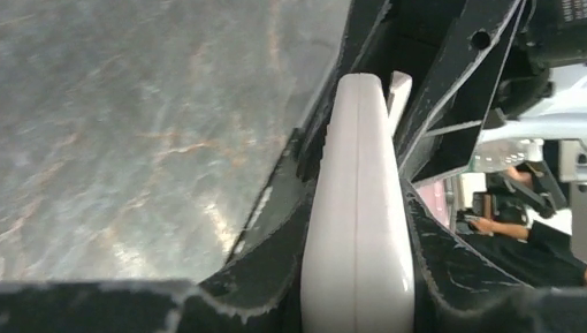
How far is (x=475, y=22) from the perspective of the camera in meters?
0.192

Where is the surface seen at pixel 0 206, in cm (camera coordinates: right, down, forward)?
(-11.1, 1.5, 21.2)

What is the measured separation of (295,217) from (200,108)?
0.230 m

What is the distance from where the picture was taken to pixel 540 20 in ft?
0.865

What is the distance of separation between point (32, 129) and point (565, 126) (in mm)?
413

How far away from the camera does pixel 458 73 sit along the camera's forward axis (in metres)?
0.188

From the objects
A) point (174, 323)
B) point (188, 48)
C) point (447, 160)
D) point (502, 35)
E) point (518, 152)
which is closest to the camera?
point (174, 323)

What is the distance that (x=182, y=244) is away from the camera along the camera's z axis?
31.3 cm

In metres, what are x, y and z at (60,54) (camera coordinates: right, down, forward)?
(-0.102, -0.050, 0.234)

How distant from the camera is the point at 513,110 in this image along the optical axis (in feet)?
1.113

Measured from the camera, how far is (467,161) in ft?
0.748

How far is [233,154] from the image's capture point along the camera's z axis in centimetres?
36.4

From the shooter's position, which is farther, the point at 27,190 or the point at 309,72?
the point at 309,72

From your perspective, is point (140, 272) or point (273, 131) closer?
point (140, 272)

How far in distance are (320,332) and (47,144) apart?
0.641 feet

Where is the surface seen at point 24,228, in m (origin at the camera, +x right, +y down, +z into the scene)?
(-0.107, 0.024, 0.222)

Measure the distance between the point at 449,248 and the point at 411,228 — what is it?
0.011 metres

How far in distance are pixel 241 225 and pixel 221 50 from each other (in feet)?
0.411

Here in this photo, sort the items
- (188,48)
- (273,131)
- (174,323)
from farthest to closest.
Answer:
(273,131) → (188,48) → (174,323)

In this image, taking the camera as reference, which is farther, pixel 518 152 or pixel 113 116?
pixel 518 152

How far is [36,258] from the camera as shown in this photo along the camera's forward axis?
0.227 m

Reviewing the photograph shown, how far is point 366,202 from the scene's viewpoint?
0.082 metres

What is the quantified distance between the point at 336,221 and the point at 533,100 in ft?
1.018
